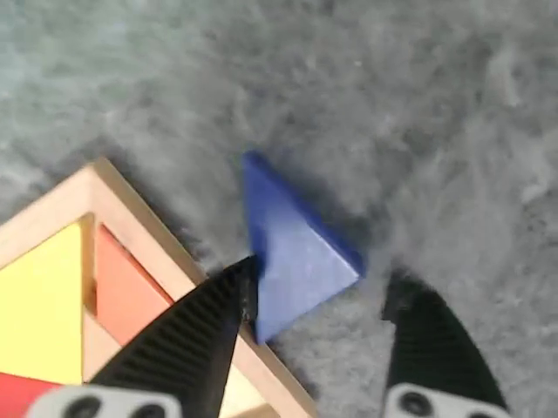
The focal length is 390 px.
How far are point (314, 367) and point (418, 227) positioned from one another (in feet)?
0.227

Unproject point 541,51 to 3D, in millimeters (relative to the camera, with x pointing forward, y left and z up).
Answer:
(99, -67, 38)

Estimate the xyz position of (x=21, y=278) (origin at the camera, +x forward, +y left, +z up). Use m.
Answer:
(0.130, 0.083, -0.024)

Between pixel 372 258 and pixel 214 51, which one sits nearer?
pixel 214 51

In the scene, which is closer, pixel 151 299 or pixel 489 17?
pixel 489 17

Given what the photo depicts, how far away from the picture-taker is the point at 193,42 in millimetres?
104

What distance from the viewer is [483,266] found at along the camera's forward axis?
12.8cm

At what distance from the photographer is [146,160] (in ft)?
0.394

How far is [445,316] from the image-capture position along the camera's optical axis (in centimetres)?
10.1

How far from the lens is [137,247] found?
0.121 m

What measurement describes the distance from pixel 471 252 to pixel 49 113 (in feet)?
0.441

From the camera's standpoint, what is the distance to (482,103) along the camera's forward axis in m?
0.106

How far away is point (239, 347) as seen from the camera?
136 mm

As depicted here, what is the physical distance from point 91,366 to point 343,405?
0.324 ft

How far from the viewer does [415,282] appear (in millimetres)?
132

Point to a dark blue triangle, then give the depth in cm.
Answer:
[292,243], 11.7 cm

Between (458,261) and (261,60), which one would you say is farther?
(458,261)

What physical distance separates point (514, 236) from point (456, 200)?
23 mm
